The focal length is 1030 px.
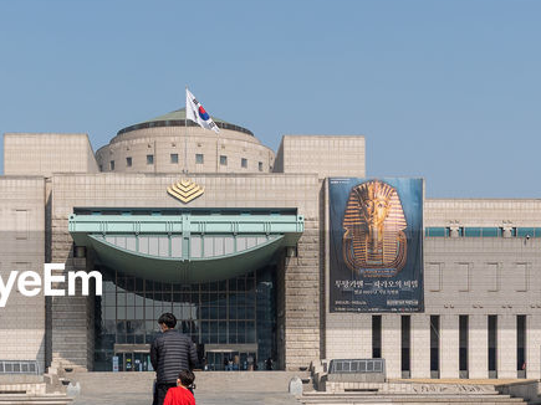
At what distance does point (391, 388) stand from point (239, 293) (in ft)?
86.8

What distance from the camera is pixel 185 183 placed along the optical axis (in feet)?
198

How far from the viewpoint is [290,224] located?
2272 inches

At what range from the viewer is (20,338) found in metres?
58.5

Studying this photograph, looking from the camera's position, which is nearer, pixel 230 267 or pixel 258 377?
pixel 258 377

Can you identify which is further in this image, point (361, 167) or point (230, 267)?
point (361, 167)

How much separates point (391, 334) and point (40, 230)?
71.4ft

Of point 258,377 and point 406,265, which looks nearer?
point 258,377

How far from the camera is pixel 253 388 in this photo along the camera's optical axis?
4287 cm

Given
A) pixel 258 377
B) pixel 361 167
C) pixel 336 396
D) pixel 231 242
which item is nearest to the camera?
pixel 336 396

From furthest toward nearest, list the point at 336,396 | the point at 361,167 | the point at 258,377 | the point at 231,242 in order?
the point at 361,167 > the point at 231,242 > the point at 258,377 > the point at 336,396

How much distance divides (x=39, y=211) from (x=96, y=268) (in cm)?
489

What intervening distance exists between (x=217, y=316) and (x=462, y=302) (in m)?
14.9

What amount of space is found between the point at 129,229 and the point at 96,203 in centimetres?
423

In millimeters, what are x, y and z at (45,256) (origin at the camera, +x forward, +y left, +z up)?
(60469, 13479, -3221)

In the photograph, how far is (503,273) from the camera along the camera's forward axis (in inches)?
2493

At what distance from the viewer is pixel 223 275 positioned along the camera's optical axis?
61625 mm

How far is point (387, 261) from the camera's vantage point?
193ft

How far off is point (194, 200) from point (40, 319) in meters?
11.4

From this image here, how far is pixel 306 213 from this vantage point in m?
62.5

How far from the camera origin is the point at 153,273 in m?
60.4

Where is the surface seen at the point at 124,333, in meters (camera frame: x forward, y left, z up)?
(62.41, 8.98, -8.08)

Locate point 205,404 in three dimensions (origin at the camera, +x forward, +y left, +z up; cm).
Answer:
(2740, 175, -546)
